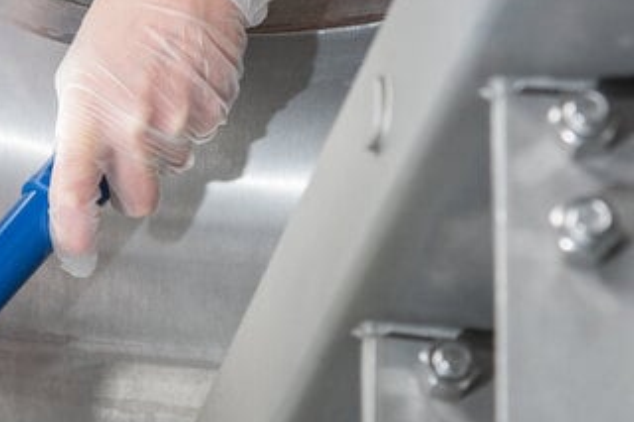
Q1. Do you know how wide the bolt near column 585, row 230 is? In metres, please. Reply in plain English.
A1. The physical width of the bolt near column 585, row 230 comes out to 0.024 m.

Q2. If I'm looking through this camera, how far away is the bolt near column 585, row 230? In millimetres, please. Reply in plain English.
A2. Seen from the camera, the bolt near column 585, row 230 lies at a depth of 770 mm.

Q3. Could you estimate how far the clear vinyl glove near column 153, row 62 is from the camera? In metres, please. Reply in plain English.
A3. In this image, the depth of the clear vinyl glove near column 153, row 62 is roughly 1.129 m.

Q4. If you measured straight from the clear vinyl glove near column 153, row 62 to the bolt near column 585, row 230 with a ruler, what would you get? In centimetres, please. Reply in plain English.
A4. In the real scene, the clear vinyl glove near column 153, row 62 and the bolt near column 585, row 230 are separated by 38.6 cm, point to point.

